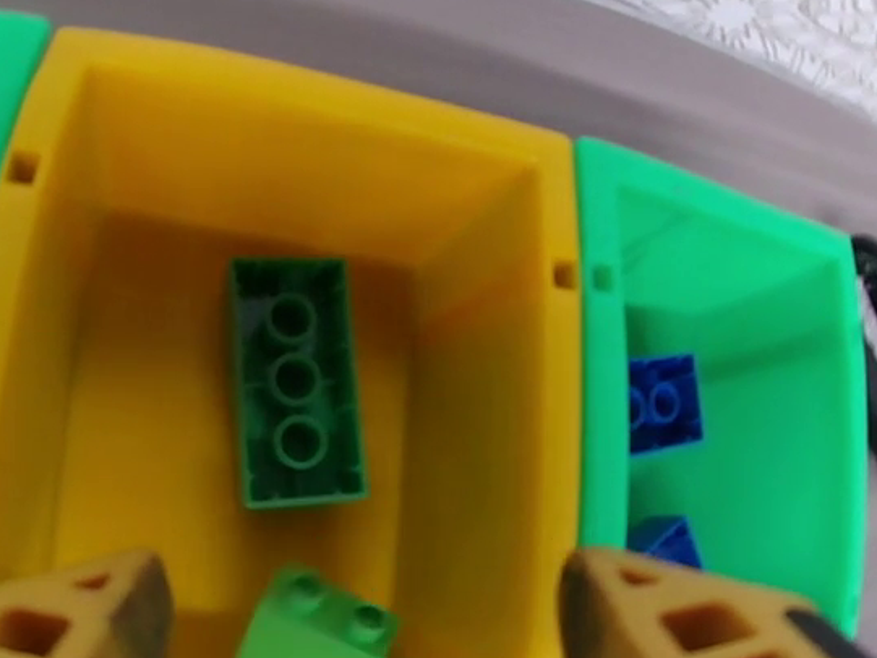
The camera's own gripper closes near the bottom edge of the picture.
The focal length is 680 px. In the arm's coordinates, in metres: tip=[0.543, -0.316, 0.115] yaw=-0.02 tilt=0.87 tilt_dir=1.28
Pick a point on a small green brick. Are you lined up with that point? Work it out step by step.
Small green brick: at (315, 639)
Going straight down, the gripper lands at: (253, 542)
Offset right in the image ≈ 0.011 m
Offset up in the image ≈ -0.024 m
Image right, in the arm's axes = (cos(yaw), sin(yaw)) = (cos(-0.02), sin(-0.02)) = (1.000, -0.020)
Image up, in the arm's axes = (-sin(yaw), cos(yaw)) = (0.020, 1.000)
Move = offset right × image right + offset up × image up = 0.011 × (1.000, -0.020) + (-0.024) × (0.020, 1.000) = (0.011, -0.024) m
New position = tip + move = (0.543, -0.316) + (0.011, -0.024) = (0.554, -0.340) m
Distance to move = √(0.011² + (-0.024)²) = 0.026 m
Lined up (within 0.02 m)? 0.026 ≥ 0.02, so no
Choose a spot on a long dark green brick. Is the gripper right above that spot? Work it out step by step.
Long dark green brick: at (297, 381)
Going straight down, the gripper lands at: (253, 542)
Offset right in the image ≈ 0.008 m
Offset up in the image ≈ 0.044 m
Image right, in the arm's axes = (cos(yaw), sin(yaw)) = (cos(-0.02), sin(-0.02)) = (1.000, -0.020)
Image up, in the arm's axes = (-sin(yaw), cos(yaw)) = (0.020, 1.000)
Move = offset right × image right + offset up × image up = 0.008 × (1.000, -0.020) + 0.044 × (0.020, 1.000) = (0.009, 0.044) m
New position = tip + move = (0.543, -0.316) + (0.009, 0.044) = (0.552, -0.272) m
Distance to move = √(0.009² + 0.044²) = 0.045 m
Lined up (within 0.02 m)? 0.045 ≥ 0.02, so no
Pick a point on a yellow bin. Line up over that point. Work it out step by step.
Yellow bin: at (158, 145)
Going straight down, the gripper lands at: (253, 542)
Offset right in the image ≈ -0.035 m
Offset up in the image ≈ 0.092 m
Image right, in the arm's axes = (cos(yaw), sin(yaw)) = (cos(-0.02), sin(-0.02)) = (1.000, -0.020)
Image up, in the arm's axes = (-sin(yaw), cos(yaw)) = (0.020, 1.000)
Move = offset right × image right + offset up × image up = -0.035 × (1.000, -0.020) + 0.092 × (0.020, 1.000) = (-0.033, 0.093) m
New position = tip + move = (0.543, -0.316) + (-0.033, 0.093) = (0.510, -0.223) m
Distance to move = √((-0.033)² + 0.093²) = 0.099 m
Lined up to begin with (within 0.02 m)? 0.099 ≥ 0.02, so no
